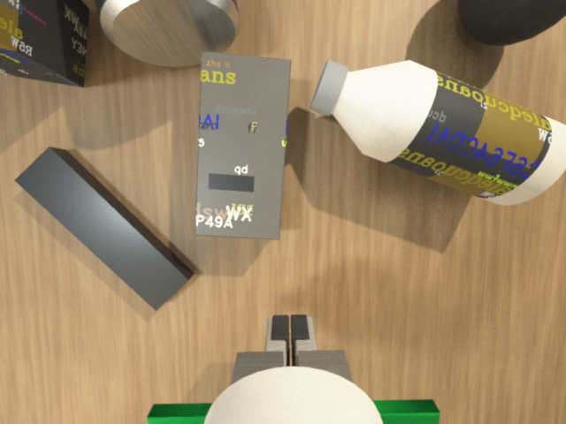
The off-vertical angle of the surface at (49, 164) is 90°.
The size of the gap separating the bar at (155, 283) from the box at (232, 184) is 3.3 cm.
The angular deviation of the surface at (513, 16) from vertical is 20°.
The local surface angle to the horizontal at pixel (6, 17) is 90°.
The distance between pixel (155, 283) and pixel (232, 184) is 9.4 cm.
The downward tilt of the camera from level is 84°.
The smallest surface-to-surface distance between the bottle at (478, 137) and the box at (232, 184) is 1.4 cm.
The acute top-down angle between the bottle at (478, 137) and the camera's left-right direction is 19°.
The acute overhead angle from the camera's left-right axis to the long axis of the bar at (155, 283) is 47°.
